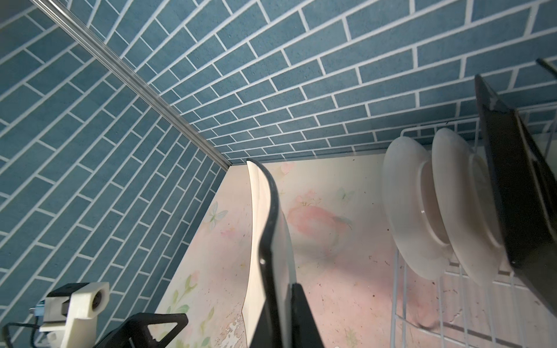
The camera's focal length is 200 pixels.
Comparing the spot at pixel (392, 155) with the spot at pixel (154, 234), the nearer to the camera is the spot at pixel (392, 155).
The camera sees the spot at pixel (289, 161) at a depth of 67 centimetres.
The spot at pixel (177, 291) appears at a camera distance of 62 centimetres.
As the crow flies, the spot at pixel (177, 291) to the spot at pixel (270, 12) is 73 centimetres.
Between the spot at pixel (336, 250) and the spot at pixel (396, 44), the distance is 37 centimetres.
